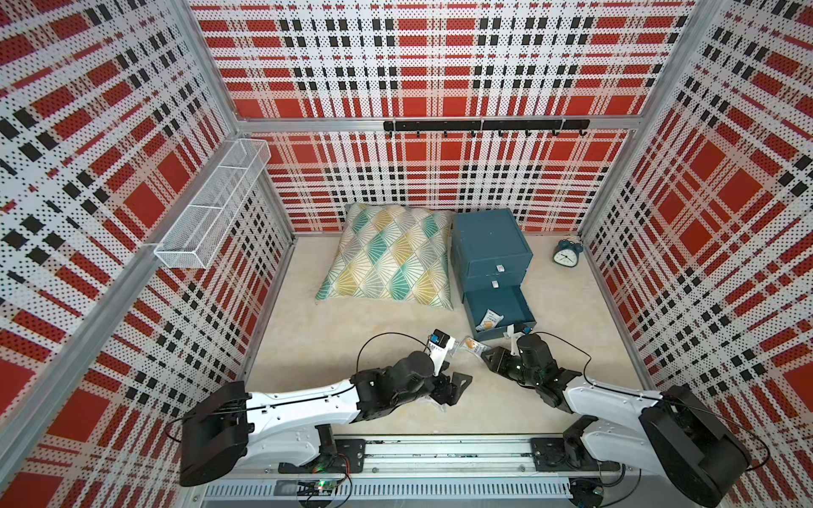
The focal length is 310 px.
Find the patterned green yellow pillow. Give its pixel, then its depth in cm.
(388, 252), 96.2 cm
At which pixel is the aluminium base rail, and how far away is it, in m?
(491, 472), 0.732 m
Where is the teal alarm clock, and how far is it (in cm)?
(567, 252), 109.8 cm
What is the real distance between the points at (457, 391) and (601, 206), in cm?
89.3
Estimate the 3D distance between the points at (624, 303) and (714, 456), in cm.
68.6
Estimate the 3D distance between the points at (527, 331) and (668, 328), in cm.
40.4
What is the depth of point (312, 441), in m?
0.619
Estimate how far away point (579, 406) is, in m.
0.600
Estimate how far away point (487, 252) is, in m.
0.881
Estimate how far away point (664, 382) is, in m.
0.873
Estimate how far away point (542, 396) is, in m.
0.673
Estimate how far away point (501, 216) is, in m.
0.974
